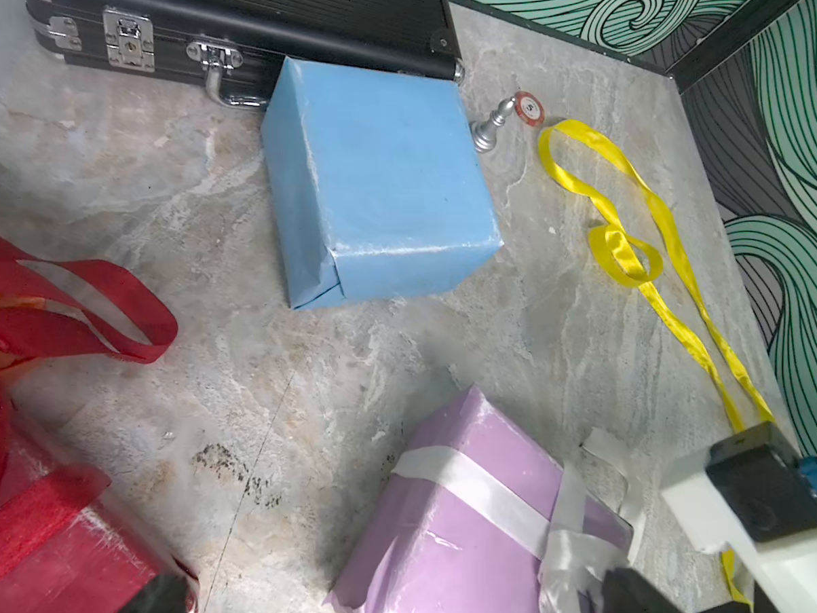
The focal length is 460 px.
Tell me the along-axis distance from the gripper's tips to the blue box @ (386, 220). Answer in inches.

about 8.4 inches

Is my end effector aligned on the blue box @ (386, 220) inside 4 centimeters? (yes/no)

yes

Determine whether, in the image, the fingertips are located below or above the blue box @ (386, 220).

below

